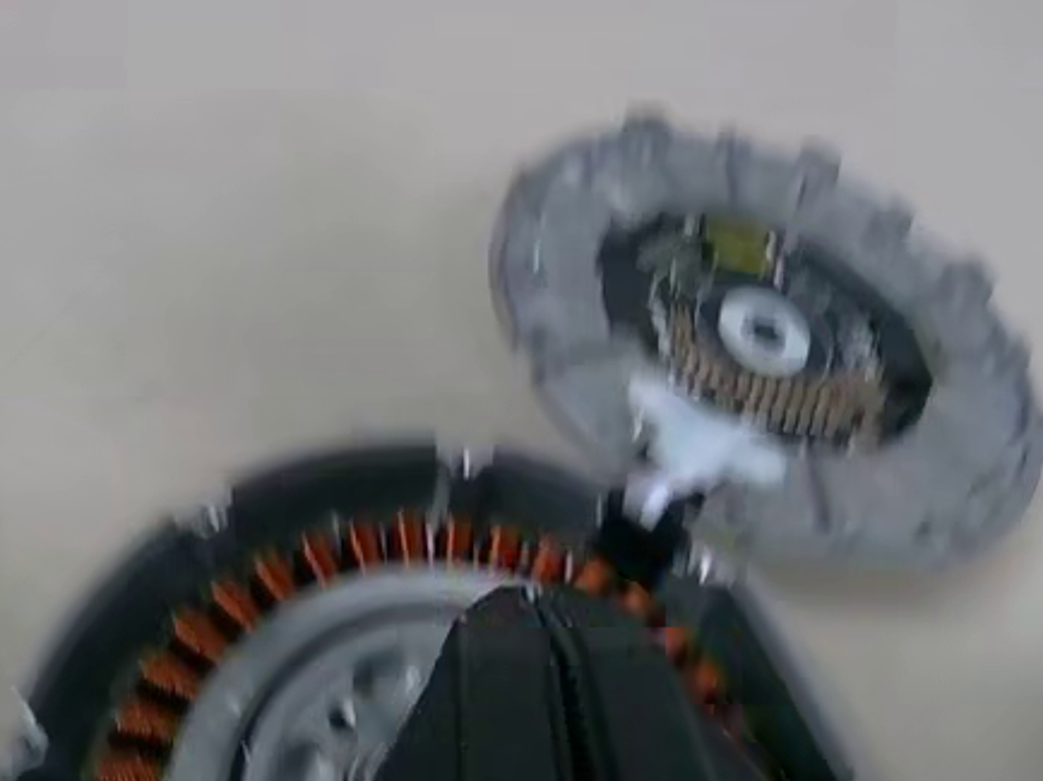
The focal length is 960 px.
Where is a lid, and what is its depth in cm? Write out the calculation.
Pixel: (726, 277)
Edges: (511, 193), (1033, 491)
Size in the image = sqrt((1033 - 511)**2 + (491 - 193)**2) = 601 px
Physical size ~ 8.9 cm
Depth = focal length * physical size / size in the image = 960 * 8.9 / 601 = 14.2 cm
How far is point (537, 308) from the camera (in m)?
0.135
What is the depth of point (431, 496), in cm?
12.6
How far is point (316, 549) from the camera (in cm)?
12.0
